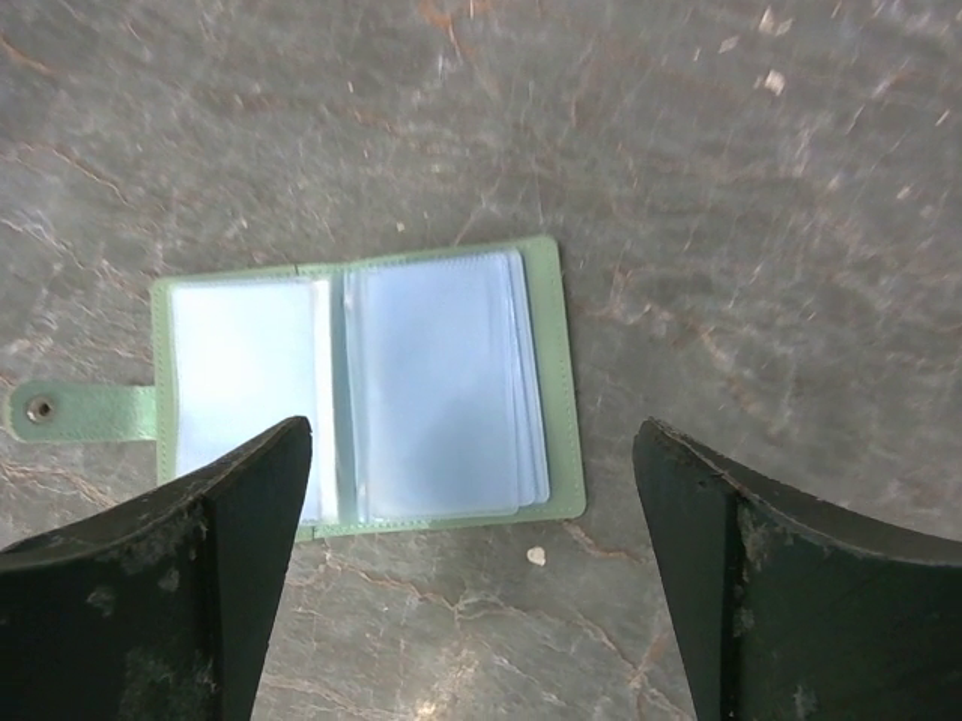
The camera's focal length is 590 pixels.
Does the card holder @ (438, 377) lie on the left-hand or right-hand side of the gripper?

Left!

